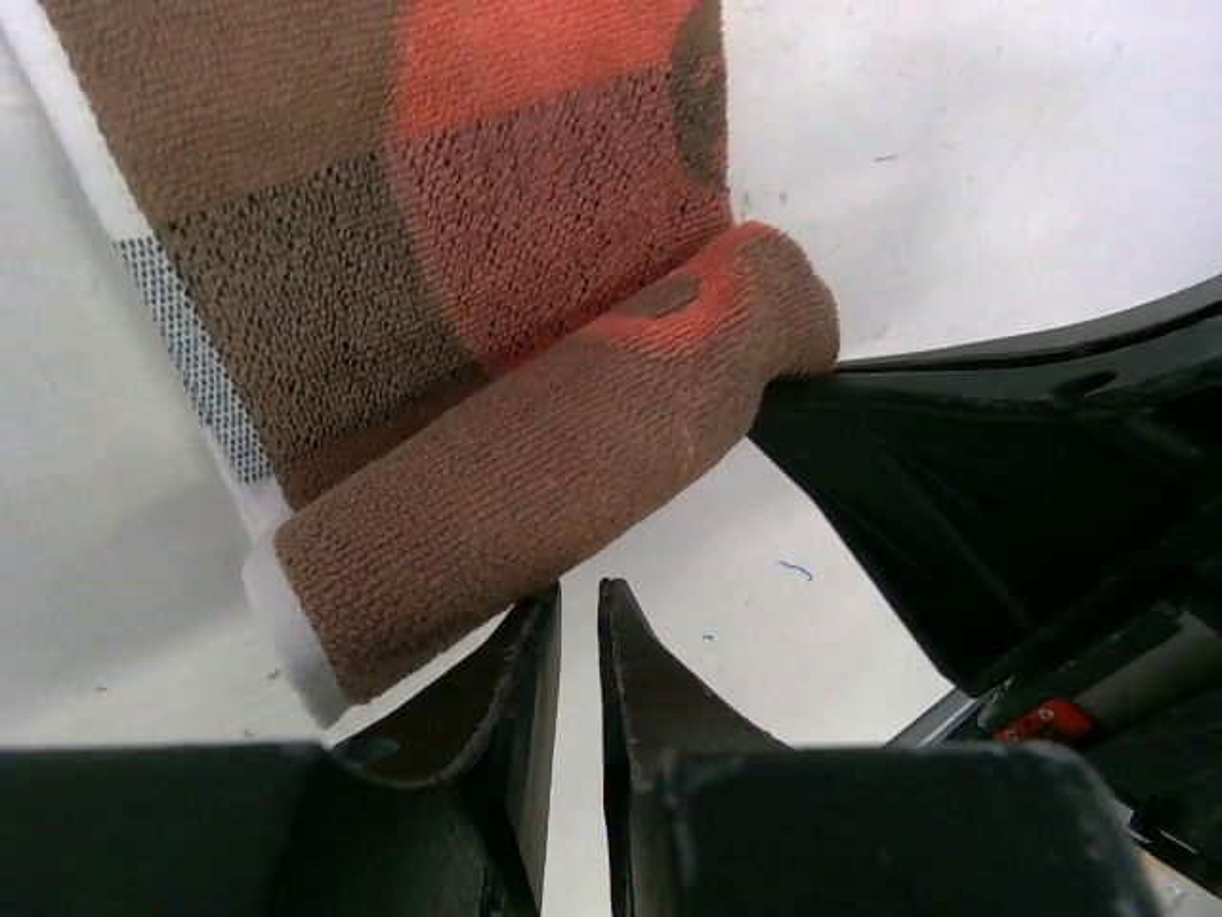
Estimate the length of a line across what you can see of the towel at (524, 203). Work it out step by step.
Real size ≈ 13.1 cm
Edges: (174, 356), (724, 117)
Apparent size = √((724 - 174)² + (356 - 117)²) = 600 px
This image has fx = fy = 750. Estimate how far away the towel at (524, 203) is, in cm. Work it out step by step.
Depth = focal length × real size / apparent size = 750 × 13.1 / 600 = 16.4 cm
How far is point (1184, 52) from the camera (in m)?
0.33
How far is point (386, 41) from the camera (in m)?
0.13
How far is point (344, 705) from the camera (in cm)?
12.2
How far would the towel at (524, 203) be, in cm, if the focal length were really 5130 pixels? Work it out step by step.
Depth = focal length × real size / apparent size = 5130 × 13.1 / 600 = 112.0 cm
